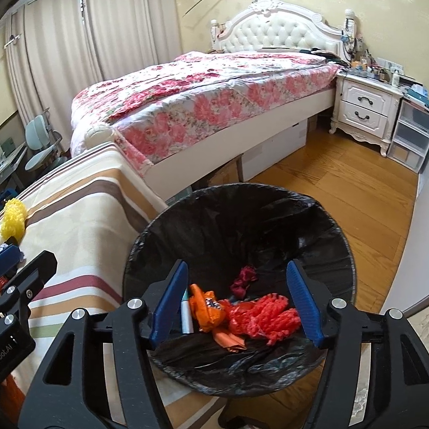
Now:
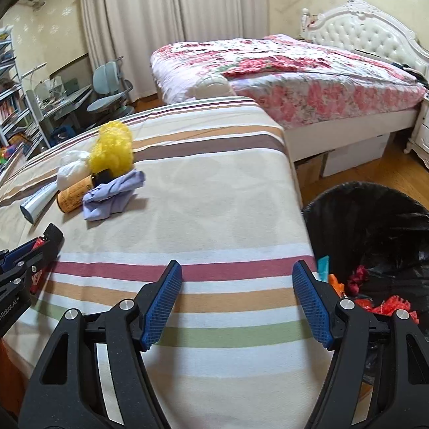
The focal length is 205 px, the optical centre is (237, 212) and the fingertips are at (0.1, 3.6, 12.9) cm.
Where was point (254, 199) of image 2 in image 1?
[70, 239]
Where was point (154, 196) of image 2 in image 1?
[31, 250]
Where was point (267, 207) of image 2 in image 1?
[74, 243]
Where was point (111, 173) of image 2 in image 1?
[14, 239]
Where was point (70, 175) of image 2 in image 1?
out of view
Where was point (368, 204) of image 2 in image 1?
[225, 206]
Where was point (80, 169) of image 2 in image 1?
out of view
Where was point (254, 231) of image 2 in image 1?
[66, 262]
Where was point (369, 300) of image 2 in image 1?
[249, 303]
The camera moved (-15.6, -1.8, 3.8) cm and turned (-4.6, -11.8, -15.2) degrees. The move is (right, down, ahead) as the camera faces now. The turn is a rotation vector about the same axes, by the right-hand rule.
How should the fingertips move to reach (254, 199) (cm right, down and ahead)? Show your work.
Same point in image 1: (70, 239)
Lens distortion: too large to triangulate
Depth ≈ 16.0 cm
Right of the camera = (x - centre x) × depth / focal length = (254 - 237) × 16.0 / 205 = 1.3 cm
Down from the camera = (y - centre y) × depth / focal length = (199 - 212) × 16.0 / 205 = -1.0 cm
Offset = (right, down, depth) - fingertips = (1.3, -1.0, 16.0) - (0.1, 3.6, 12.9) = (1.2, -4.6, 3.1) cm
Between the fingers? no
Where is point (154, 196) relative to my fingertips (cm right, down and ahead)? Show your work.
Same point in image 1: (31, 250)
Lens distortion: too large to triangulate
Depth ≈ 16.9 cm
Right of the camera ≈ -7.4 cm
Down from the camera ≈ -1.4 cm
Offset = (right, down, depth) - fingertips = (-7.4, -1.4, 16.9) - (0.1, 3.6, 12.9) = (-7.5, -5.0, 4.0) cm
Between the fingers? no
